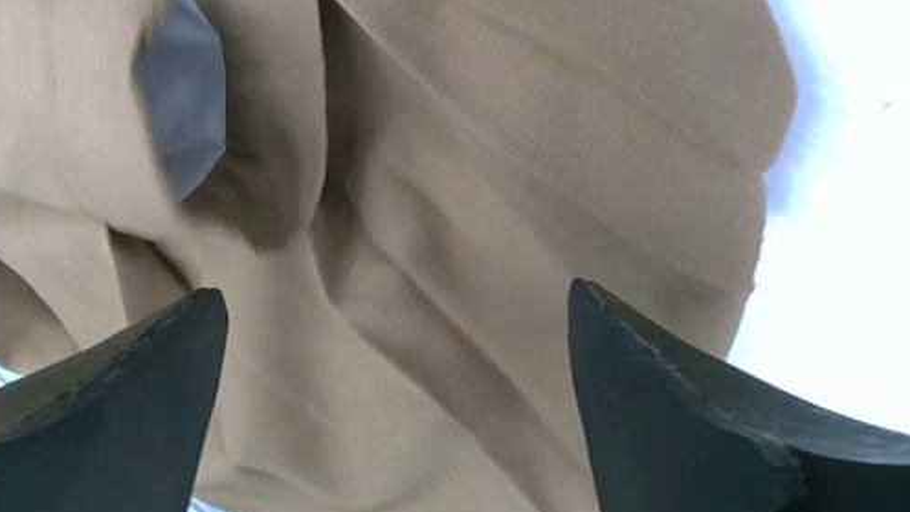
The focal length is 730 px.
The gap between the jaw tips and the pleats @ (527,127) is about 2.4 in.
